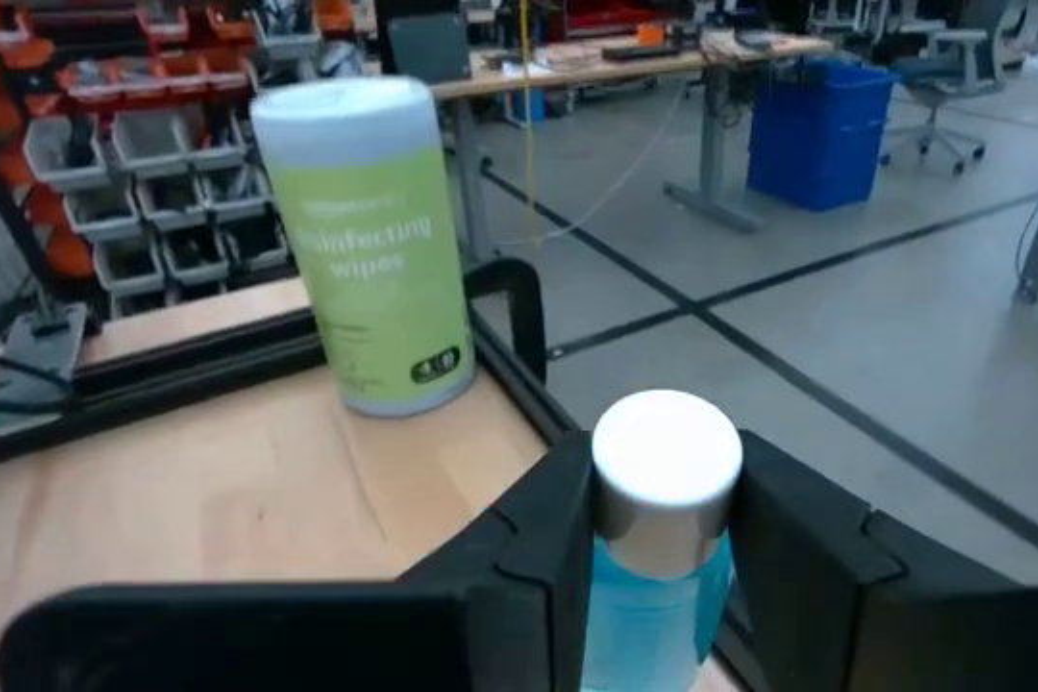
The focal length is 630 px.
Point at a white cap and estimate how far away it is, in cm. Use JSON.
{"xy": [667, 450], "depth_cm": 9.2}
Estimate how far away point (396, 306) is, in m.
0.40
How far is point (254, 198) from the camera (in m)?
1.83
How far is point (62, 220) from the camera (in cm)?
185.6
